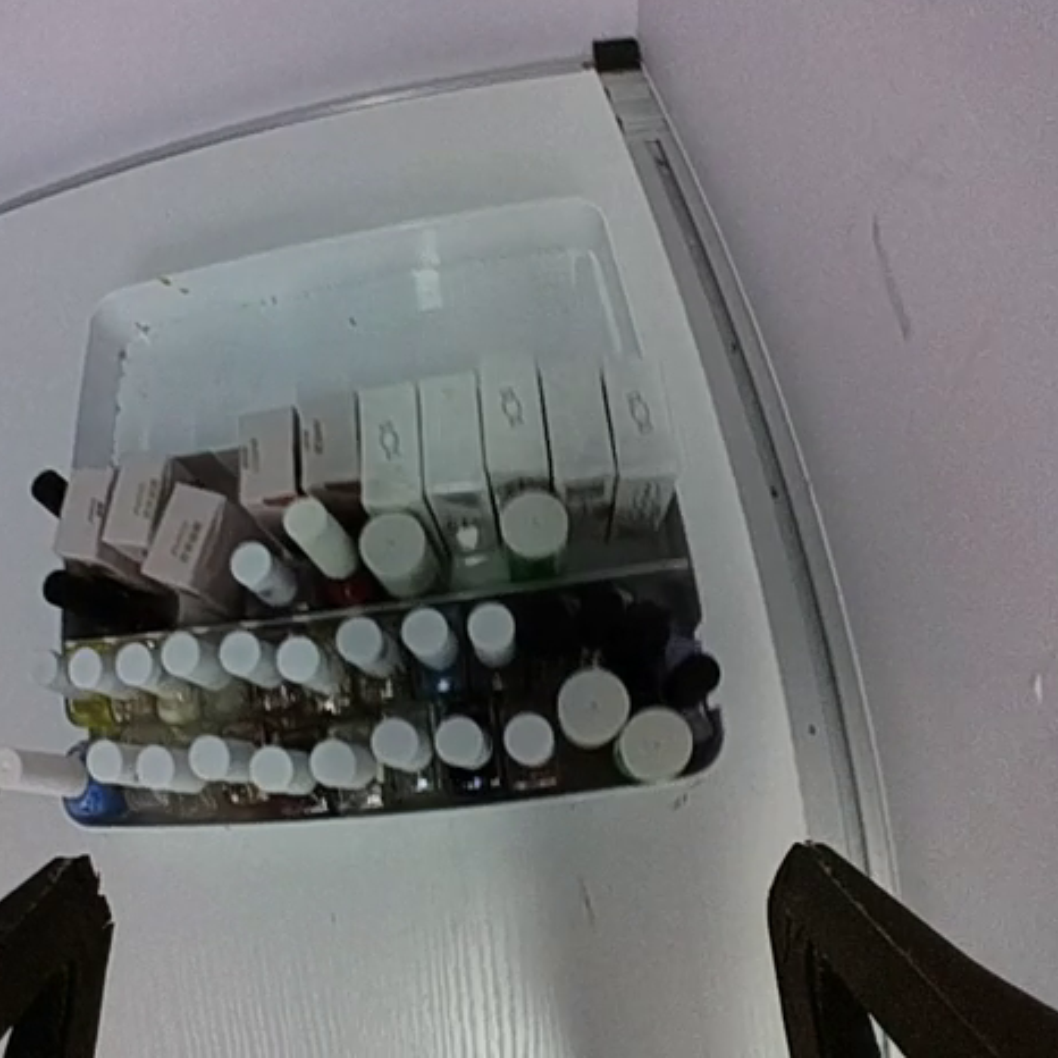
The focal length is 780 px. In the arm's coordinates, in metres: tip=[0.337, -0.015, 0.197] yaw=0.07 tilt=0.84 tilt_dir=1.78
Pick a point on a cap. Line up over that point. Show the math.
Cap: at (595, 704)
Where the gripper would land: (518, 839)
Gap right in the picture ≈ 0.029 m
Gap up in the picture ≈ 0.044 m
Picture right, in the arm's axes = (cos(yaw), sin(yaw)) = (cos(0.07), sin(0.07)) = (0.998, 0.070)
Picture up, in the arm's axes = (-sin(yaw), cos(yaw)) = (-0.070, 0.998)
Move = gap right · picture right + gap up · picture up = 0.029 · (0.998, 0.070) + 0.044 · (-0.070, 0.998) = (0.026, 0.046) m
Target = tip + move = (0.337, -0.015) + (0.026, 0.046) = (0.363, 0.031) m
Distance to move = √(0.026² + 0.046²) = 0.053 m
Already lined up (within 0.02 m)? 0.053 ≥ 0.02, so no
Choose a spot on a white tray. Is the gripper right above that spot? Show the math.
White tray: at (212, 343)
Where the gripper would land: (518, 839)
Gap right in the picture ≈ -0.148 m
Gap up in the picture ≈ 0.242 m
Picture right, in the arm's axes = (cos(yaw), sin(yaw)) = (cos(0.07), sin(0.07)) = (0.998, 0.070)
Picture up, in the arm's axes = (-sin(yaw), cos(yaw)) = (-0.070, 0.998)
Move = gap right · picture right + gap up · picture up = -0.148 · (0.998, 0.070) + 0.242 · (-0.070, 0.998) = (-0.165, 0.231) m
Target = tip + move = (0.337, -0.015) + (-0.165, 0.231) = (0.172, 0.216) m
Distance to move = √((-0.165)² + 0.231²) = 0.284 m
Lined up (within 0.02 m)? 0.284 ≥ 0.02, so no
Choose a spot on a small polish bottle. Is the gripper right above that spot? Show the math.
Small polish bottle: at (427, 636)
Where the gripper would land: (518, 839)
Gap right in the picture ≈ -0.024 m
Gap up in the picture ≈ 0.070 m
Picture right, in the arm's axes = (cos(yaw), sin(yaw)) = (cos(0.07), sin(0.07)) = (0.998, 0.070)
Picture up, in the arm's axes = (-sin(yaw), cos(yaw)) = (-0.070, 0.998)
Move = gap right · picture right + gap up · picture up = -0.024 · (0.998, 0.070) + 0.070 · (-0.070, 0.998) = (-0.029, 0.068) m
Target = tip + move = (0.337, -0.015) + (-0.029, 0.068) = (0.308, 0.053) m
Distance to move = √((-0.029)² + 0.068²) = 0.074 m
Lined up (within 0.02 m)? 0.074 ≥ 0.02, so no
